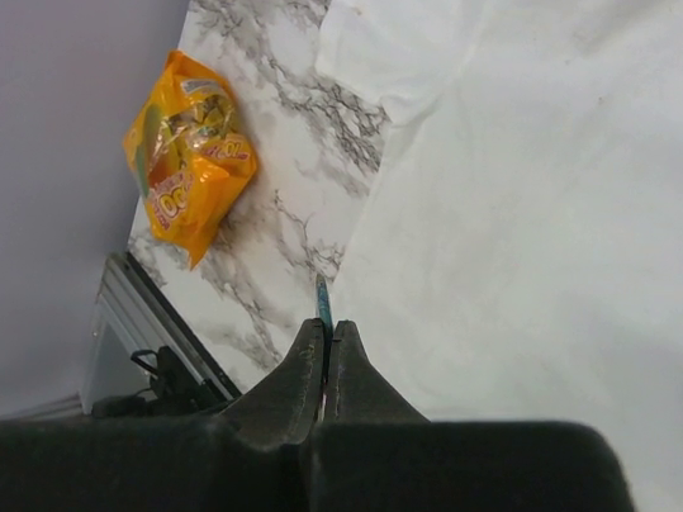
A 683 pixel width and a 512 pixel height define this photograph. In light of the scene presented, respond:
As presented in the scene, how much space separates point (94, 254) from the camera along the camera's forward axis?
731 millimetres

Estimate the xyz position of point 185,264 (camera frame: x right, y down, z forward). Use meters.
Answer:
(-0.192, 0.010, 0.618)

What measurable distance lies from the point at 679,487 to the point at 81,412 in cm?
84.9

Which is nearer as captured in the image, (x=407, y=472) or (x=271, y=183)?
(x=407, y=472)

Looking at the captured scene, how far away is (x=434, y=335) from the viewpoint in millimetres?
382

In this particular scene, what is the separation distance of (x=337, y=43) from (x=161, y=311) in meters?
0.416

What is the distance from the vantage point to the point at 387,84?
0.399m

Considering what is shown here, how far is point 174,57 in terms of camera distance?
0.512 metres

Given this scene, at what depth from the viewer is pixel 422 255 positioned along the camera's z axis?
38.7cm

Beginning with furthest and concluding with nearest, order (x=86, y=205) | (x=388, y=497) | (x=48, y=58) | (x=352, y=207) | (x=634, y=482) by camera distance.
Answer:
(x=86, y=205) → (x=48, y=58) → (x=352, y=207) → (x=634, y=482) → (x=388, y=497)

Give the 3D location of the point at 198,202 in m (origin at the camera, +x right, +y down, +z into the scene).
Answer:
(-0.141, -0.053, 0.496)

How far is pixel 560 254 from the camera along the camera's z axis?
317 mm

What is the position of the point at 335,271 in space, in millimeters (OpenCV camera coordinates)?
(-6, 14, 452)

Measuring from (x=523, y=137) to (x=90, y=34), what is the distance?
0.504 m

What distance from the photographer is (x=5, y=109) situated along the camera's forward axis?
0.559m

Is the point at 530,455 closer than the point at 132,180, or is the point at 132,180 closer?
the point at 530,455

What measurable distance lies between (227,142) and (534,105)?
29.3 cm

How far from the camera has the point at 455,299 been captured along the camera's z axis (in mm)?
368

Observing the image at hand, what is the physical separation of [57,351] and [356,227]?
2.006 feet

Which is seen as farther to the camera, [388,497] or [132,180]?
[132,180]

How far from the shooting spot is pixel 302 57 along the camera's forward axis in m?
0.469

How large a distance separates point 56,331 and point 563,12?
30.85 inches

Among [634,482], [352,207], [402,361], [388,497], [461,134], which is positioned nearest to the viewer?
[388,497]
